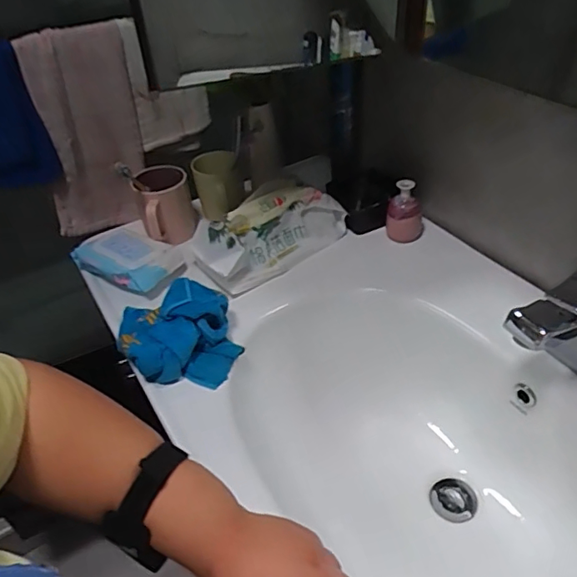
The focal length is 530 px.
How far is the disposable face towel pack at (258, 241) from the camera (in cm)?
79.2
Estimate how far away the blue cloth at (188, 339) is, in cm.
65.1
